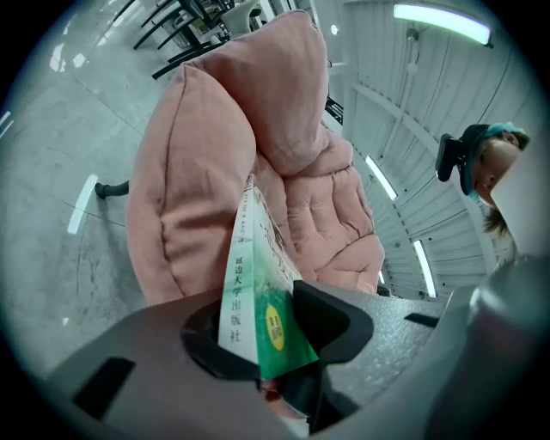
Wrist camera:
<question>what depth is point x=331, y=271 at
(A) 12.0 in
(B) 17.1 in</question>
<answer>(B)</answer>
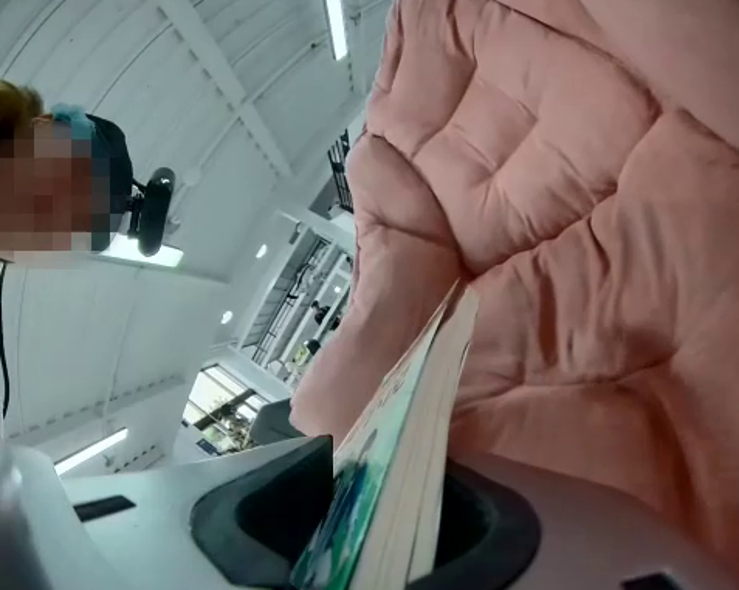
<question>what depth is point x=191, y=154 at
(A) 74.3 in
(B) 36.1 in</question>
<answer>(A)</answer>
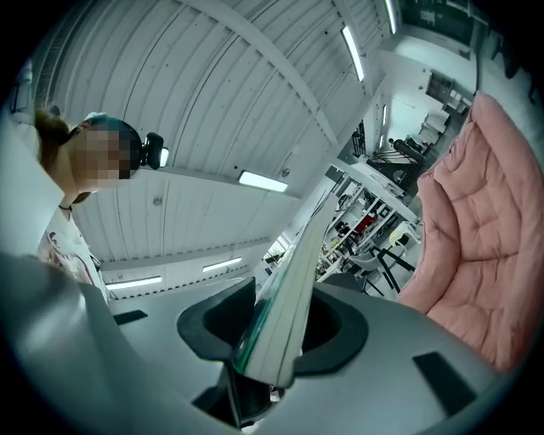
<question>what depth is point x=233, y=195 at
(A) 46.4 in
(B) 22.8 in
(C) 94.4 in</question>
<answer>(C)</answer>
